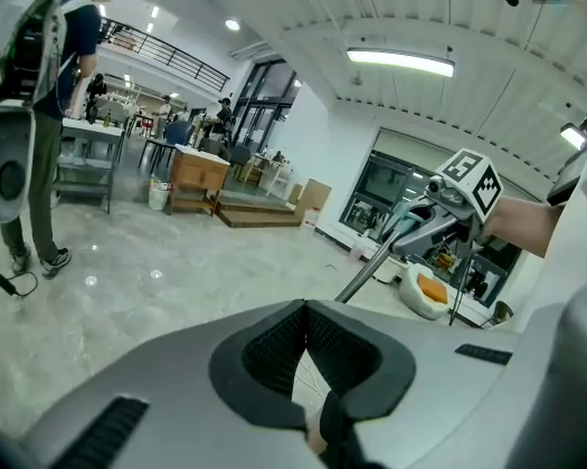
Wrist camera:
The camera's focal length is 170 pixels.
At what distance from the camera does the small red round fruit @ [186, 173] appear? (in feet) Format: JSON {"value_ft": null}
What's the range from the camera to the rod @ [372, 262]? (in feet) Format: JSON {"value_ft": 0.8}
